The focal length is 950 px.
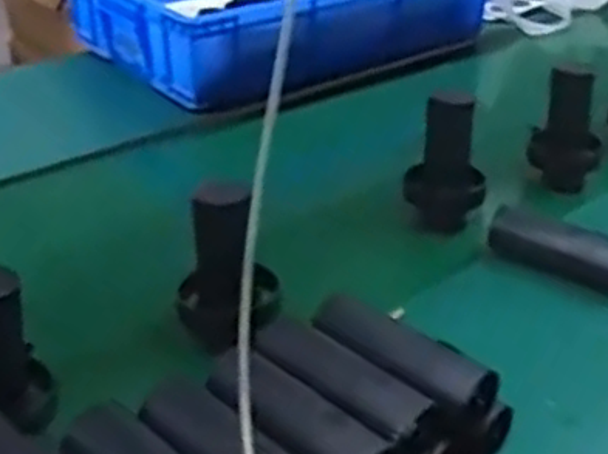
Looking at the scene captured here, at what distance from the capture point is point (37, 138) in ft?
4.53

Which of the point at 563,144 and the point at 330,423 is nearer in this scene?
the point at 330,423

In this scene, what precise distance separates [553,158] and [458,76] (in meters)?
0.52

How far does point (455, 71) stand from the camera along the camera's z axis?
1.70 metres

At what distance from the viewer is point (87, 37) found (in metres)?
1.58

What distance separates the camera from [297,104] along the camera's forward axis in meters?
1.50

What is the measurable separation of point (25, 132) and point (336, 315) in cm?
74.2

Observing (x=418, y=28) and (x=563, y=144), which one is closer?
(x=563, y=144)

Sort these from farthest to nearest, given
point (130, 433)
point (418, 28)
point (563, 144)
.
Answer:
point (418, 28)
point (563, 144)
point (130, 433)

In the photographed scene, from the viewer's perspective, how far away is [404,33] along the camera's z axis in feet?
5.45

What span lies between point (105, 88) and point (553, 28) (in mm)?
878

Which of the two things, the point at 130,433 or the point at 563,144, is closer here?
the point at 130,433

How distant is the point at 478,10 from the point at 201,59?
1.983 ft

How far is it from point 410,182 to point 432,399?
430 mm

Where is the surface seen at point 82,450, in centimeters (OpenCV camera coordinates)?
(-15.5, 15.8, 69.6)

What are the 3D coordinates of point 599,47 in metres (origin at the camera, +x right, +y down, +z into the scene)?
(0.638, -0.389, 1.993)

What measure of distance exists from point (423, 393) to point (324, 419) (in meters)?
0.09

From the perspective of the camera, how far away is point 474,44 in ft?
5.67

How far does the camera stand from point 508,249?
1057mm

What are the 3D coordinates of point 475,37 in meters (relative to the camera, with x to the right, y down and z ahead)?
(0.321, -0.354, 1.741)

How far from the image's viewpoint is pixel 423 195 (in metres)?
1.12

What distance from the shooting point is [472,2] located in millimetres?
1731

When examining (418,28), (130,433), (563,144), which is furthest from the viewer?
(418,28)
